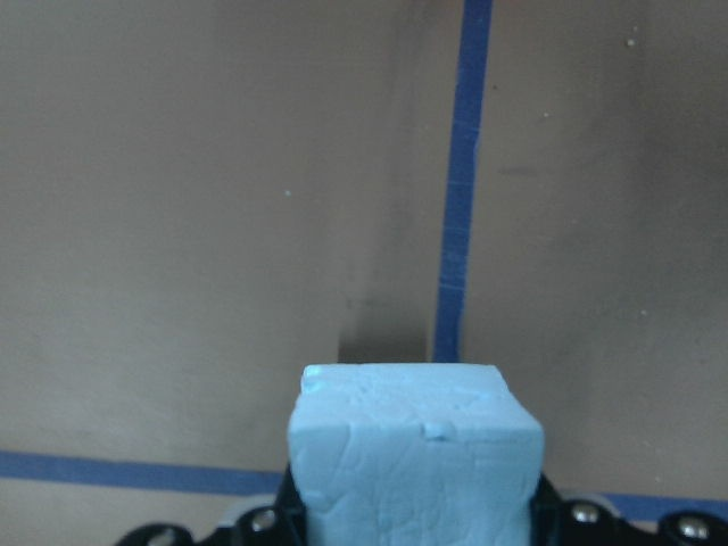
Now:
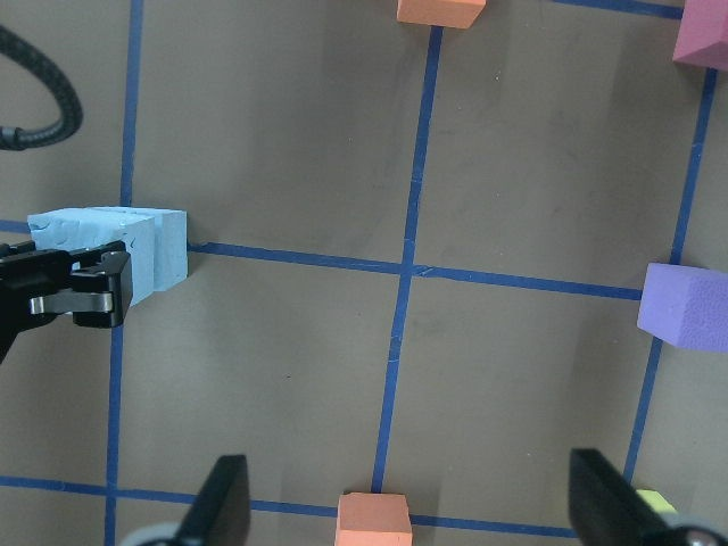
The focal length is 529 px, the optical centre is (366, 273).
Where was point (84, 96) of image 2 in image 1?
out of view
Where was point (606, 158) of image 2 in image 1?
out of view
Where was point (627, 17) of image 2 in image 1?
out of view
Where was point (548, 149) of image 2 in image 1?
out of view
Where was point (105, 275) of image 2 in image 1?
moved
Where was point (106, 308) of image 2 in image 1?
moved
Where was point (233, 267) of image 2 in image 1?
[17, 501]
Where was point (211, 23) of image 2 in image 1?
out of view
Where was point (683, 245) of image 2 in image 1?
out of view
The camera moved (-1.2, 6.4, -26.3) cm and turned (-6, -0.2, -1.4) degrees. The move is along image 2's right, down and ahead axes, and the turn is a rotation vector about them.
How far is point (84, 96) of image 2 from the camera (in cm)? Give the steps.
Same point in image 1: out of view, so can't triangulate
Depth by eye ≈ 43.5 cm
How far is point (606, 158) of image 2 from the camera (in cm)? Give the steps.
Same point in image 1: out of view, so can't triangulate
Depth by eye ≈ 45.3 cm
